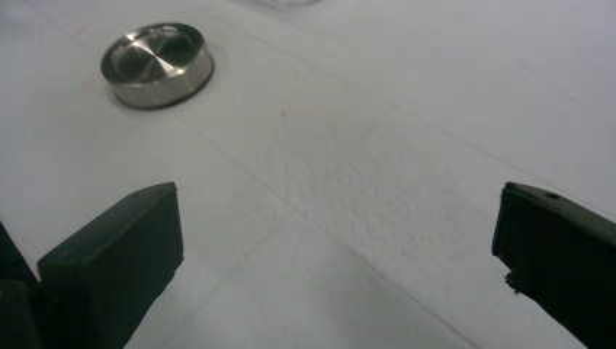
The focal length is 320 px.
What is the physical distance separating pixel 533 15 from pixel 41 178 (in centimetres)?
36.4

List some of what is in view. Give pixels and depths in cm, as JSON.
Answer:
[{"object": "lid", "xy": [157, 64], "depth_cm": 21.2}]

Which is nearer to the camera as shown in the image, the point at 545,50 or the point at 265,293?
the point at 265,293

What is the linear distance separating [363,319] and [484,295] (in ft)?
0.177

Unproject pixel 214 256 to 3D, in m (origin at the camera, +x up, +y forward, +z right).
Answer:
(-0.041, 0.155, -0.046)

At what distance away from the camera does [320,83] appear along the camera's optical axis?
21.7cm

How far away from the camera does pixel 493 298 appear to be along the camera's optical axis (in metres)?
0.136

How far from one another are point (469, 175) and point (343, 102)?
0.286 feet

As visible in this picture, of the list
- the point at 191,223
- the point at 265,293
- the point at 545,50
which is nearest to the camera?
the point at 265,293

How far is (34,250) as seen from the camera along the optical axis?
0.535ft

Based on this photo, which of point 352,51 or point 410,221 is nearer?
point 410,221

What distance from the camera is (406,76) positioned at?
21.6cm

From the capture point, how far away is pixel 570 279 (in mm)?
68

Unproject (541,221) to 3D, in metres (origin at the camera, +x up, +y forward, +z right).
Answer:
(-0.011, 0.073, 0.055)

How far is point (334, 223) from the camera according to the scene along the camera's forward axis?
16.0 centimetres

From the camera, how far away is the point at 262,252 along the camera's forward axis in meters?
0.155

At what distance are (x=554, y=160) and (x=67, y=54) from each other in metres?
0.353

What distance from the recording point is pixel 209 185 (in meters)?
0.178
